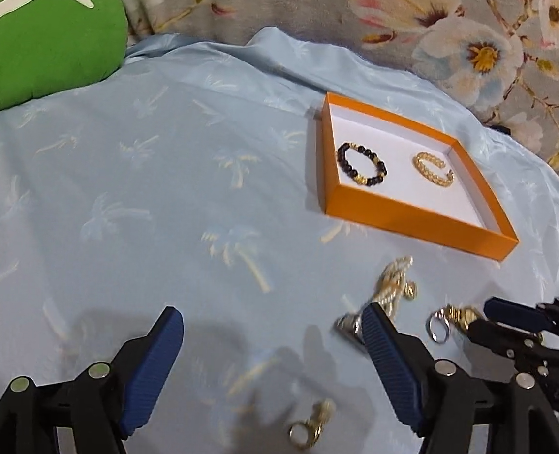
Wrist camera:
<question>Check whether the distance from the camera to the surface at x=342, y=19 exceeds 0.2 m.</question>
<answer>yes</answer>
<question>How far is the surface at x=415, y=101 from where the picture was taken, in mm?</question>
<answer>Somewhere near 406 mm.</answer>
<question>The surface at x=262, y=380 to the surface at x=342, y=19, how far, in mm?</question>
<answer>494 mm</answer>
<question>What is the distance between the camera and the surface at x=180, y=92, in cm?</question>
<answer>31 cm, roughly.</answer>
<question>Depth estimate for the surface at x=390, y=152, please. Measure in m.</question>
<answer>The depth is 0.34 m.</answer>
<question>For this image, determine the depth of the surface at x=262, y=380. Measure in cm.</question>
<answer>Roughly 13 cm from the viewpoint.</answer>
